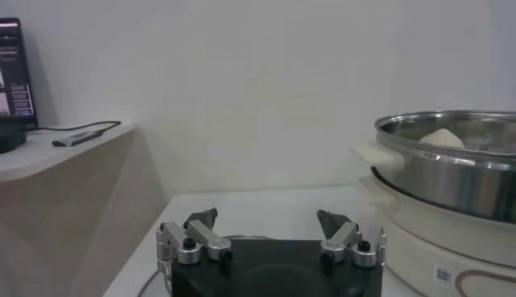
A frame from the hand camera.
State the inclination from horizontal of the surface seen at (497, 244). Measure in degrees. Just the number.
88

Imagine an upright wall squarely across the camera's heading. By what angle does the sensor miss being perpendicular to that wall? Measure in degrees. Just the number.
72

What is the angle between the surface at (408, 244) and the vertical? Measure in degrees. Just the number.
5

